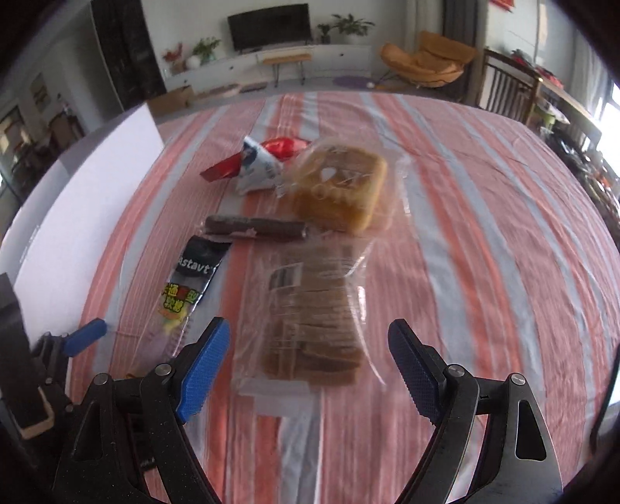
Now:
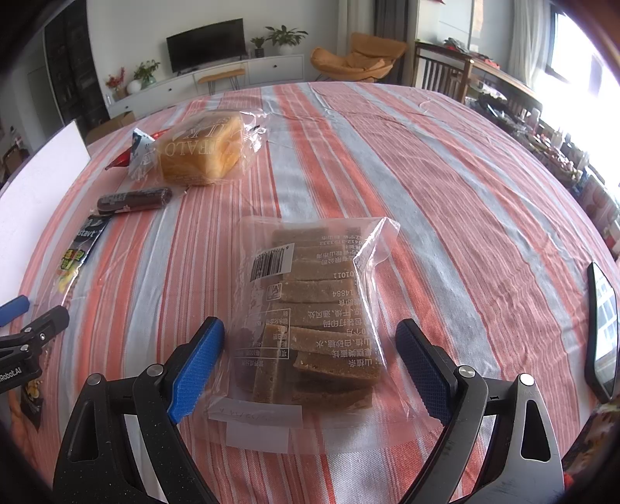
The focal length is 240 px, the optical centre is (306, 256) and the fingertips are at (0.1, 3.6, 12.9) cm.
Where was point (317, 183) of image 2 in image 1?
[456, 254]
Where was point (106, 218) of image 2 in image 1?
[221, 246]
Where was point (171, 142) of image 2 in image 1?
[319, 182]
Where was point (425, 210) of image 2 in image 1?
[529, 293]
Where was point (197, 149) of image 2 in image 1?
[357, 202]
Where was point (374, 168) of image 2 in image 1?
[495, 239]
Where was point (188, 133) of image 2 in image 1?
[341, 177]
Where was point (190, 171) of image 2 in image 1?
[337, 218]
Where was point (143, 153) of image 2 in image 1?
[263, 173]
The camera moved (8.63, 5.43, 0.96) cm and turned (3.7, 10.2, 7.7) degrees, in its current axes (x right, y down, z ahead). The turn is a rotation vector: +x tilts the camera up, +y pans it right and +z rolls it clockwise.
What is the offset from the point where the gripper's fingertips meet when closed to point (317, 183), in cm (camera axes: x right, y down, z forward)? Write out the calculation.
Same point in image 1: (456, 254)
Lens distortion: too large to triangulate
Estimated depth ~ 18.8 cm
Right of the camera ~ 0.9 cm
Down from the camera ~ -5.9 cm
From the fingertips = (right, down, depth) - fingertips = (0.9, -5.9, 18.8) - (0.1, 3.6, 12.9) = (0.8, -9.5, 5.9) cm
Is that point where the fingertips would close? no
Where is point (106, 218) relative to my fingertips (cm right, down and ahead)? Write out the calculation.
Same point in image 1: (221, 246)
Lens distortion: too large to triangulate
Estimated depth ~ 16.8 cm
Right of the camera ~ -19.2 cm
Down from the camera ~ -3.6 cm
From the fingertips = (right, down, depth) - fingertips = (-19.2, -3.6, 16.8) - (0.1, 3.6, 12.9) = (-19.3, -7.2, 3.9) cm
Is that point where the fingertips would close? no
